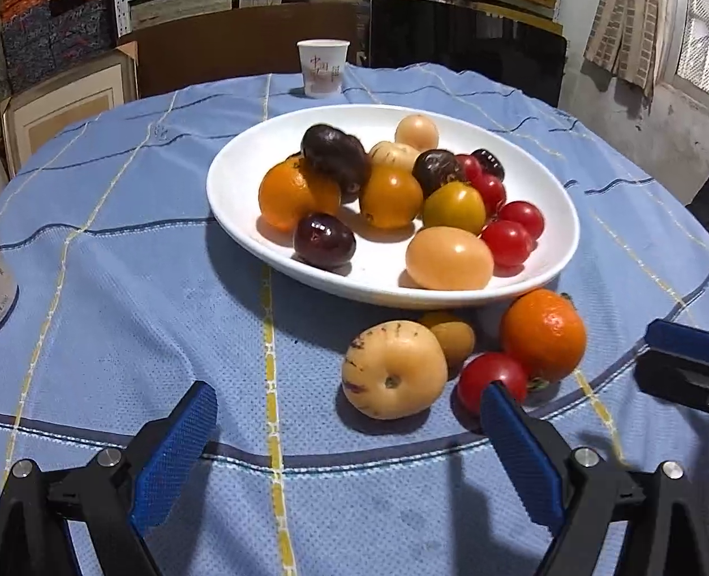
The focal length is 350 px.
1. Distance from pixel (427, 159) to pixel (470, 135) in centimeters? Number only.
12.3
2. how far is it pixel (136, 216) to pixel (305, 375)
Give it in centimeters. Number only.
19.2
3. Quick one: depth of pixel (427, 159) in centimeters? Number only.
20.7
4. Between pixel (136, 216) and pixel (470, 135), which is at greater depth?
pixel (470, 135)
